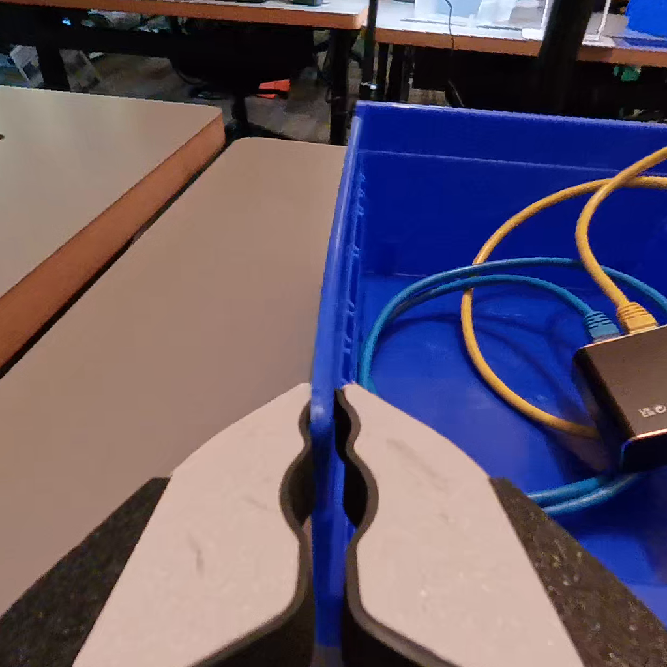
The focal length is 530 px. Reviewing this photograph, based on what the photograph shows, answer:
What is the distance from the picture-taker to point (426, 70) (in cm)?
161.6

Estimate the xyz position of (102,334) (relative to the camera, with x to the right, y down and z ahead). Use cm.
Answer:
(-13.4, 0.4, 30.9)

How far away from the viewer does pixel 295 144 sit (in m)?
0.631

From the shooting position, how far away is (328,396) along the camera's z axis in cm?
12.1

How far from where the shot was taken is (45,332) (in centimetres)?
32.3

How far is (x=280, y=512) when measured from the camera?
8.3 cm

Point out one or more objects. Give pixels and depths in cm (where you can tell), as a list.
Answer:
- blue cord [418, 291]
- blue bin [486, 190]: 35.5 cm

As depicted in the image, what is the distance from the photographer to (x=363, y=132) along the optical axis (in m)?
0.347

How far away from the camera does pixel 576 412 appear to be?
0.872ft

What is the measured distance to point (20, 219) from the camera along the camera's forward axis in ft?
1.211
